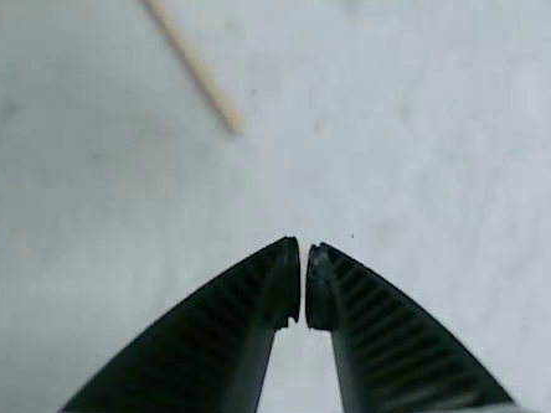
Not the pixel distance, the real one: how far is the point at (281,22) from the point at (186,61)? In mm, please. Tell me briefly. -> Approximately 39 millimetres.
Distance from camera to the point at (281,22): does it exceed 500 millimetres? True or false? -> false
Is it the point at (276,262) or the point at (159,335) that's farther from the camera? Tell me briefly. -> The point at (276,262).
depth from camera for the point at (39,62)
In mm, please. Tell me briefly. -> Somewhere near 219 millimetres.
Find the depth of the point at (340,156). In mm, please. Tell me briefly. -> Maybe 217 millimetres.
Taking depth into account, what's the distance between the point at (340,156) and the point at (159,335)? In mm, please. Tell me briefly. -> approx 128 millimetres
